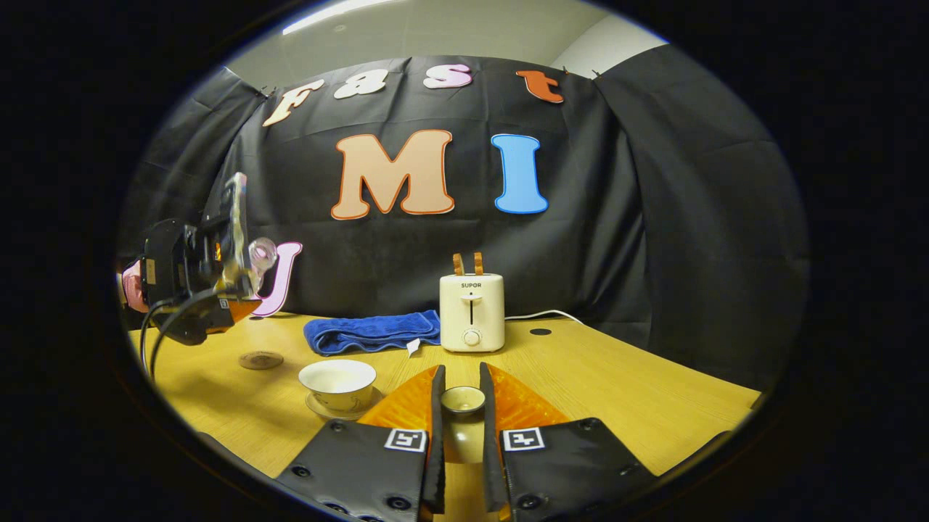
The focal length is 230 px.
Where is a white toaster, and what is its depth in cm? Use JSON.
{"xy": [469, 292], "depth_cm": 48.4}
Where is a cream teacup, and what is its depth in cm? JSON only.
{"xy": [337, 379], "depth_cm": 23.7}
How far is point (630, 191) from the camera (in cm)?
69.7
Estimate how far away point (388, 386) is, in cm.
32.0
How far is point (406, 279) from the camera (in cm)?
78.9
